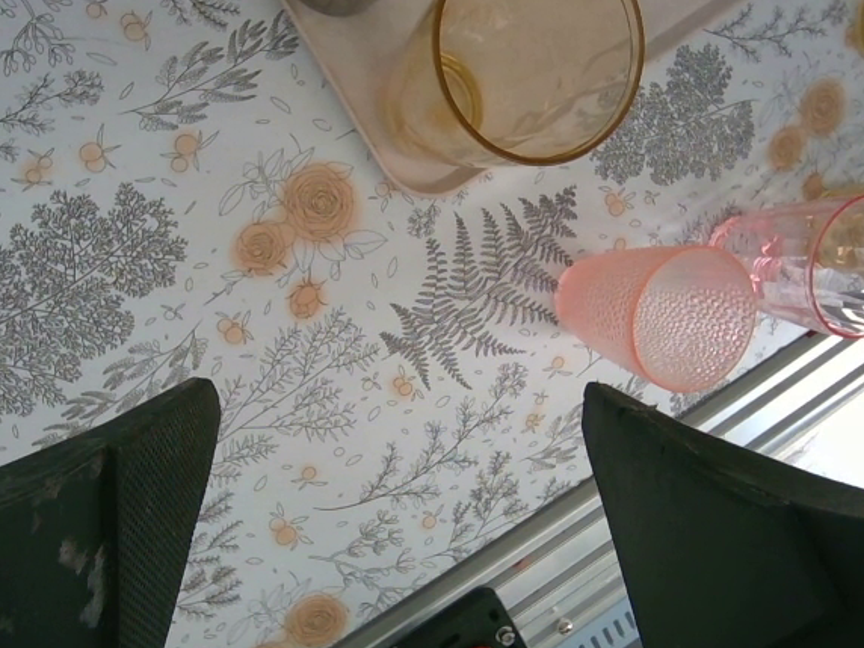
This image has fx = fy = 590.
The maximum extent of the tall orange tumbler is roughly 0.11 metres.
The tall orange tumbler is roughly 0.07 metres across.
